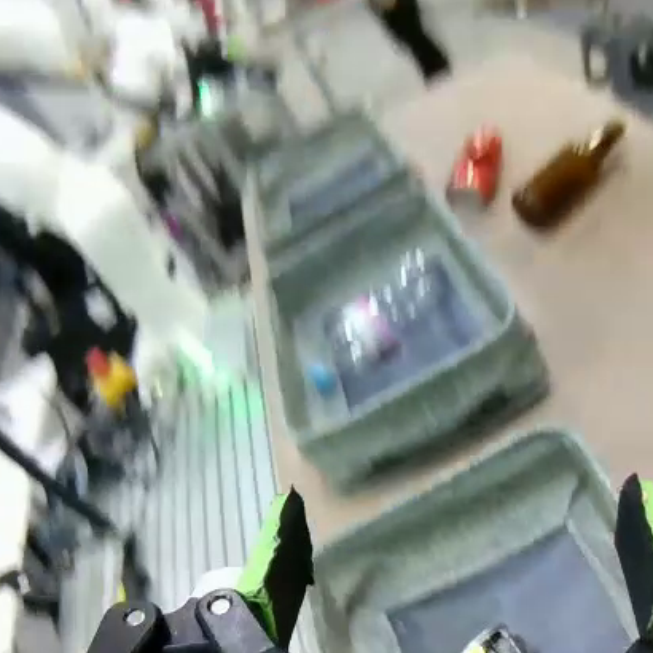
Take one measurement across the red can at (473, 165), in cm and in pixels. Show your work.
True size ~ 5.8 cm
Edge pixels: (455, 160), (500, 173)
Apparent size = sqrt((500 - 455)**2 + (173 - 160)**2) = 47 px
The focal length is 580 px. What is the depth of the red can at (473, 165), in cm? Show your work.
Depth = focal length * true size / apparent size = 580 * 5.8 / 47 = 71.6 cm
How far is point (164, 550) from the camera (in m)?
0.766
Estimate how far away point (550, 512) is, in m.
0.401
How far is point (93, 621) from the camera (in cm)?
71.4
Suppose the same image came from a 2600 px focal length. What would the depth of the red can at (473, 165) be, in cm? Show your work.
Depth = focal length * true size / apparent size = 2600 * 5.8 / 47 = 320.9 cm
